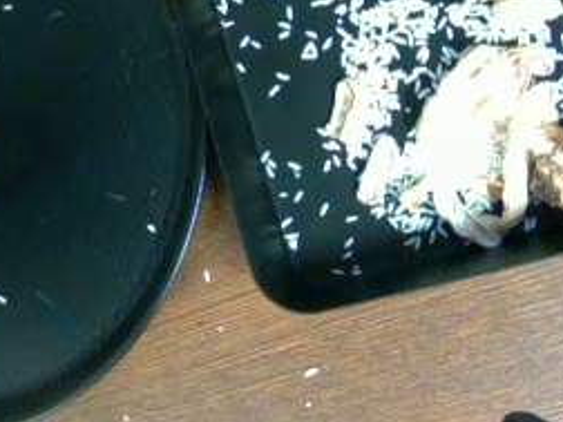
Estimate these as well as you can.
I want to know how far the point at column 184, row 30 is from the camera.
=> It's roughly 14.0 inches from the lens.
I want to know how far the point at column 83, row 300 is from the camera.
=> It's roughly 15.6 inches from the lens.
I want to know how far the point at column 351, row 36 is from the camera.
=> It's roughly 14.2 inches from the lens.
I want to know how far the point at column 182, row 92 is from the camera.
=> It's roughly 14.9 inches from the lens.
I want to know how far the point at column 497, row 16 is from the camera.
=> It's roughly 13.6 inches from the lens.
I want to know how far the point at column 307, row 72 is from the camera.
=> It's roughly 14.4 inches from the lens.
